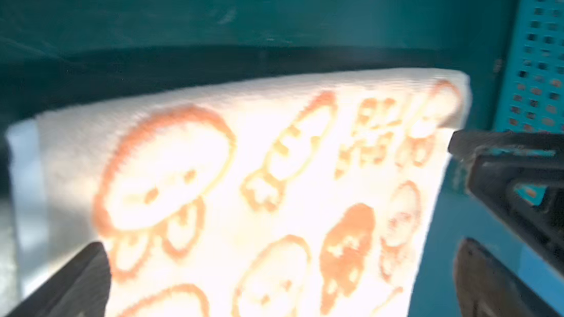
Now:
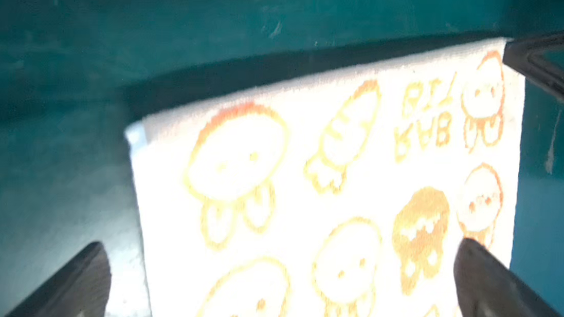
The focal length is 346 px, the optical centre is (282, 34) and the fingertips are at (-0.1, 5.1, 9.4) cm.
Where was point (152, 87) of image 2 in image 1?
[54, 69]
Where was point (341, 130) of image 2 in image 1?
[289, 144]
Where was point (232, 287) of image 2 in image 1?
out of view
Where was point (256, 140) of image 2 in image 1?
[196, 152]
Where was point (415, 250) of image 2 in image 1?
[338, 268]
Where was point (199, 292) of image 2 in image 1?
out of view
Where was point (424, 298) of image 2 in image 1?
[340, 316]
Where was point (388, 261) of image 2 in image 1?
[313, 281]
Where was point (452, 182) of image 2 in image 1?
[380, 199]
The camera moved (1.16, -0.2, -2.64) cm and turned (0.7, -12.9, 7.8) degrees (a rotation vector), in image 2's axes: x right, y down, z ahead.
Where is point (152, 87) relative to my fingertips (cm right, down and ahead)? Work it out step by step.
In image 1: (54, 69)
Lens distortion: small
Corrected for the turn = (54, 69) rotated by (-0.7, 12.9, -7.8) degrees = (158, 92)
Disparity in x = 158 - 152 = 6 px, too small to triangulate
Estimated depth: about 14.1 cm
Right of the camera: about -5.3 cm
Down from the camera: about 2.0 cm
Offset = (right, down, depth) - fingertips = (-5.3, 2.0, 14.1) - (-0.1, 5.1, 9.4) = (-5.2, -3.1, 4.7) cm
Is that point where the fingertips would close? no
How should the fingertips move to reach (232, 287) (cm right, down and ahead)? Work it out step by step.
In image 1: out of view, so can't triangulate
Estimated depth: about 15.8 cm
Right of the camera: about -2.3 cm
Down from the camera: about 10.8 cm
Offset = (right, down, depth) - fingertips = (-2.3, 10.8, 15.8) - (-0.1, 5.1, 9.4) = (-2.2, 5.7, 6.4) cm
Is that point where the fingertips would close? no
